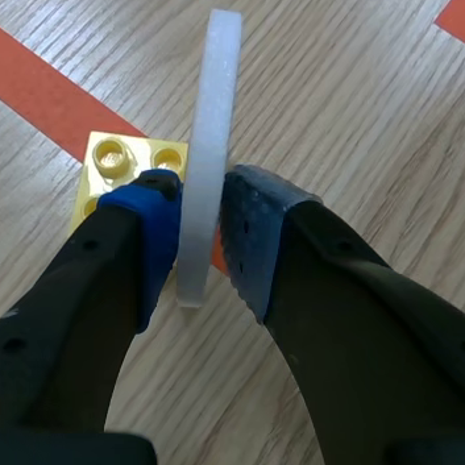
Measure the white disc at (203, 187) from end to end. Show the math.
Physical span ≈ 7.4 cm
Edges: (187, 306), (227, 11)
Span in the image = √((227 − 187)² + (306 − 11)²) = 298 px
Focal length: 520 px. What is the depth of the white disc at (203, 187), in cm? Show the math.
Distance = focal length × physical span ÷ span in the image = 520 × 7.4 ÷ 298 = 12.9 cm
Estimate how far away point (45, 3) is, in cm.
18.6
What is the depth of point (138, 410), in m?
0.145
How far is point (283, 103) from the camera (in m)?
0.174
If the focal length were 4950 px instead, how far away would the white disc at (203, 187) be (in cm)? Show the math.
Distance = focal length × physical span ÷ span in the image = 4950 × 7.4 ÷ 298 = 122.9 cm
